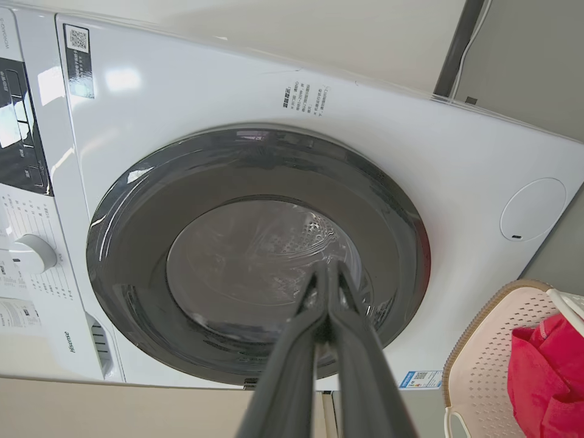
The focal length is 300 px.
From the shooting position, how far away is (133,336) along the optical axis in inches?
16.65

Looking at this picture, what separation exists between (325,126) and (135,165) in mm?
197

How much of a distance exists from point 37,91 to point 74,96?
0.035m

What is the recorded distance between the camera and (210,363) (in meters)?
0.493

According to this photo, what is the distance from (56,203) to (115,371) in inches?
11.55

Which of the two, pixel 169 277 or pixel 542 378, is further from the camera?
pixel 169 277

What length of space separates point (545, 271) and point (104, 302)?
22.81 inches

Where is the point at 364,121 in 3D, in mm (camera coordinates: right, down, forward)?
(75, -100, 298)

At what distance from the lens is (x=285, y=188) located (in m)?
0.310

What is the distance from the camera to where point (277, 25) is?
1.823ft

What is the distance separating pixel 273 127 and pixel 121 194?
177 mm

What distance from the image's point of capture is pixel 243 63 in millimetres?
282

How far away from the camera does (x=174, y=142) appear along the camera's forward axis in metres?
0.301

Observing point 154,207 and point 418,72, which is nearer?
point 154,207

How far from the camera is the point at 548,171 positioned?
316 mm

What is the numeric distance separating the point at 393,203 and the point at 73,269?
1.310 ft

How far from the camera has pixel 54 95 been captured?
30.8cm

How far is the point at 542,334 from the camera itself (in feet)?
0.965

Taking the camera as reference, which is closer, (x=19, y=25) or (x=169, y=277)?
(x=19, y=25)

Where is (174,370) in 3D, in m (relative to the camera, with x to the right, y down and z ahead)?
(-0.186, 0.241, 0.489)

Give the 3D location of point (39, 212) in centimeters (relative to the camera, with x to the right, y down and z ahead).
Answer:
(-28.8, -0.7, 36.1)
